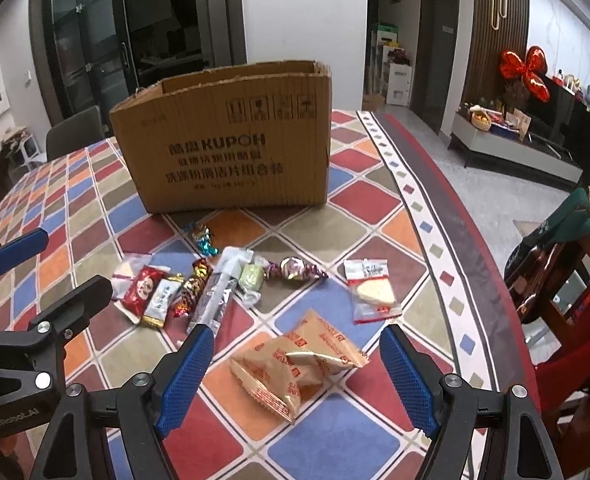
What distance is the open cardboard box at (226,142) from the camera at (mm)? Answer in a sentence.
From the viewpoint of this photo, the open cardboard box at (226,142) is 235 millimeters away.

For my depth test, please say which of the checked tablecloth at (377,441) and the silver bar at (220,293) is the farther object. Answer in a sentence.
Checking the checked tablecloth at (377,441) against the silver bar at (220,293), the farther from the camera turns out to be the silver bar.

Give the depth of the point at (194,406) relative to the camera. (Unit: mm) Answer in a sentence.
The point at (194,406) lies at roughly 152 millimeters from the camera.

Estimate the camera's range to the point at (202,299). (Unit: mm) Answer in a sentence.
The estimated depth of the point at (202,299) from the camera is 203 millimeters.

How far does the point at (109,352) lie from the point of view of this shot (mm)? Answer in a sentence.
The photo places the point at (109,352) at a depth of 176 millimeters.

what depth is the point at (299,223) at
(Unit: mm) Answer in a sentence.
Measured from the camera, the point at (299,223) is 282 millimeters away.

